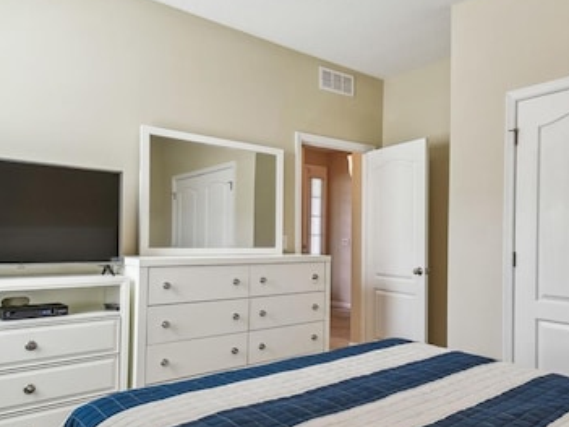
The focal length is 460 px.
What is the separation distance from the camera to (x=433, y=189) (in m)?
3.94

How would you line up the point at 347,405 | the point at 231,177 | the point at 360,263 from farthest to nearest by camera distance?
the point at 360,263
the point at 231,177
the point at 347,405

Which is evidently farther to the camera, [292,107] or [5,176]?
[292,107]

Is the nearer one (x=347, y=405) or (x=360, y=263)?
(x=347, y=405)

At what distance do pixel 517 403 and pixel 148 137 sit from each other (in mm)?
2737

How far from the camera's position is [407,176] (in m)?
3.83

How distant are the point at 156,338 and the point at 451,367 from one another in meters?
1.76

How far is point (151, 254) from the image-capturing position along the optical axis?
319cm

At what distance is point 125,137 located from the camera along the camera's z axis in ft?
10.5

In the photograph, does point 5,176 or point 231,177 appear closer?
point 5,176

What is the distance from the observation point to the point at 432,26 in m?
3.39

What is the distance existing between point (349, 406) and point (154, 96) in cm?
267

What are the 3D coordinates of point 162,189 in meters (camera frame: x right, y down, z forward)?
(-0.79, -0.15, 3.27)

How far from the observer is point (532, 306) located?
247 centimetres

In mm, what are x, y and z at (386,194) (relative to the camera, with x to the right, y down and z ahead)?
(914, -166, 4017)

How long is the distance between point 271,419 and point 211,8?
2.98m

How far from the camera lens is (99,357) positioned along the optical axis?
259 centimetres

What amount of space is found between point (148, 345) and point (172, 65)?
6.19 feet

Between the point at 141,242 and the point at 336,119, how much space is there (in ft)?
6.69

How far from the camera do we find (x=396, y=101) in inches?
174

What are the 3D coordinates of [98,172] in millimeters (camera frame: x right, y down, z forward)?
(-1067, -225, 2911)

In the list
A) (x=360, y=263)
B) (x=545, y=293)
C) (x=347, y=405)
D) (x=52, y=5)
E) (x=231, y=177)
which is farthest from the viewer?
(x=360, y=263)

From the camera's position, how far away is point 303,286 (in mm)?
3359
